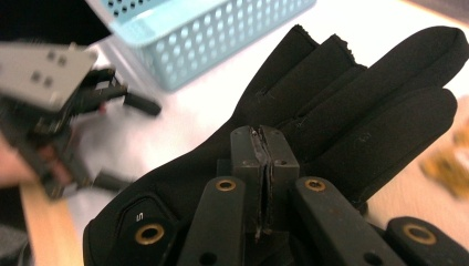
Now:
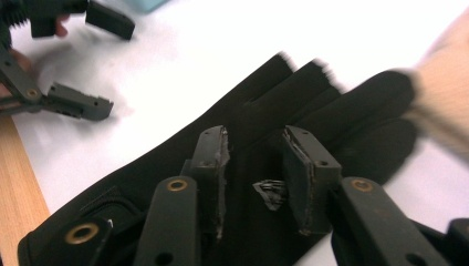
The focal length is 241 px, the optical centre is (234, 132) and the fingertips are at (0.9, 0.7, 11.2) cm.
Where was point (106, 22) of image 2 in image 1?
[139, 104]
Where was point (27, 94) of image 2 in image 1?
[83, 183]
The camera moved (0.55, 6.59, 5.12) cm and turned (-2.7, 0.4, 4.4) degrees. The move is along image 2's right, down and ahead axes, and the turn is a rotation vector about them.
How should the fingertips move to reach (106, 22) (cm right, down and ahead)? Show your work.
In image 1: (139, 104)
Lens distortion: small
Corrected for the turn = (139, 104) rotated by (2.7, -0.4, -4.4) degrees = (134, 100)
Parallax in y = 100 − 22 = 78 px
Pixels from centre = 100 − 132 = -32 px
Depth = (focal length × move down − pixels from centre × move ahead) / parallax = (241 × 6.59 − (-32) × 5.12) / 78 = (1588.19 − (-163.84)) / 78 = 1752.03 / 78 = 22.5 cm
Right of the camera = (x − centre x) × depth / focal length = (106 − 234) × 22.5 / 241 = -12.0 cm
Down from the camera = (y − centre y) × depth / focal length = (22 − 132) × 22.5 / 241 = -10.3 cm
From the fingertips = (right, down, depth) − fingertips = (-12.0, -10.3, 22.5) − (0.9, 0.7, 11.2) = (-12.9, -11.0, 11.3) cm
Between the fingers? no
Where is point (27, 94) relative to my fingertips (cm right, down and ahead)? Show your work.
In image 1: (83, 183)
Lens distortion: small
Corrected for the turn = (83, 183) rotated by (2.7, -0.4, -4.4) degrees = (86, 183)
Parallax in y = 183 − 94 = 89 px
Pixels from centre = 183 − 132 = 51 px
Depth = (focal length × move down − pixels from centre × move ahead) / parallax = (241 × 6.59 − 51 × 5.12) / 89 = (1588.19 − 261.12) / 89 = 1327.07 / 89 = 14.9 cm
Right of the camera = (x − centre x) × depth / focal length = (27 − 234) × 14.9 / 241 = -12.8 cm
Down from the camera = (y − centre y) × depth / focal length = (94 − 132) × 14.9 / 241 = -2.3 cm
From the fingertips = (right, down, depth) − fingertips = (-12.8, -2.3, 14.9) − (0.9, 0.7, 11.2) = (-13.7, -3.0, 3.7) cm
Between the fingers? no
